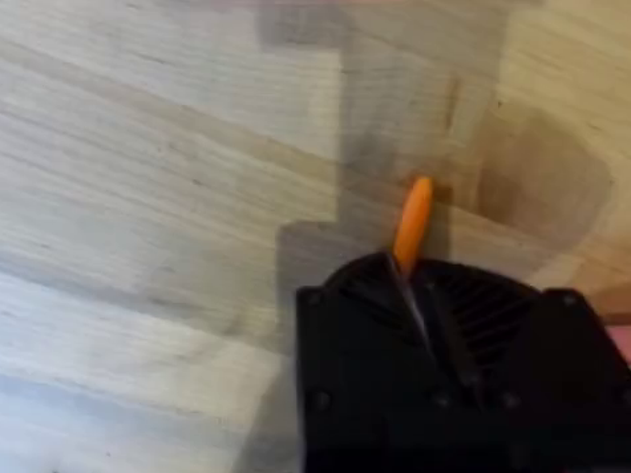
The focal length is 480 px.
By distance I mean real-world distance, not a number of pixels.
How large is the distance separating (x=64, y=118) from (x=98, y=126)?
1.3 cm

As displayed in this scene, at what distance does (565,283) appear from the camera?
8.78 inches

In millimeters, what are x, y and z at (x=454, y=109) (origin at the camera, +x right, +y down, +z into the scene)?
(55, -50, 194)

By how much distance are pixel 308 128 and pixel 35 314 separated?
0.14 meters

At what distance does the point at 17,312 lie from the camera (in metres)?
0.21

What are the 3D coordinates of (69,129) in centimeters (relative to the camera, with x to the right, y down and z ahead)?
(-9.5, -4.1, 18.3)

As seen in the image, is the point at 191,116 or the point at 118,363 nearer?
the point at 191,116

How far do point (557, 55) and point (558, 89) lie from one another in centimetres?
1.3

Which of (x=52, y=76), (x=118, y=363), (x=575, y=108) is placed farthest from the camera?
(x=118, y=363)

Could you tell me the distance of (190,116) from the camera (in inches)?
7.30

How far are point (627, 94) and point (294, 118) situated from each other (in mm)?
131

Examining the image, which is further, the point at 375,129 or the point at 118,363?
the point at 118,363

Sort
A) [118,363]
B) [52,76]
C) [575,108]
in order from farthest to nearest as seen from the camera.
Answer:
1. [118,363]
2. [575,108]
3. [52,76]

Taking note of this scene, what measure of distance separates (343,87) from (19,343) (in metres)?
0.18

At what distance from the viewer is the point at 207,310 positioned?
0.21m

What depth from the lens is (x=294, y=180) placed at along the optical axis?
0.647 ft

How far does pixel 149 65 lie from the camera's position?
0.18 meters

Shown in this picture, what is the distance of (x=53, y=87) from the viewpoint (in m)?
0.18

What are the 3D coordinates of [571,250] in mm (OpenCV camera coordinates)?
(112, 6, 218)

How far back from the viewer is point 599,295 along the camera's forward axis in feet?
0.74

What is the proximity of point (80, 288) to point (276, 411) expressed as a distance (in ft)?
0.35

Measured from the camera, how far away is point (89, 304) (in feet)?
0.68

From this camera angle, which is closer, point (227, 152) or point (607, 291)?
point (227, 152)
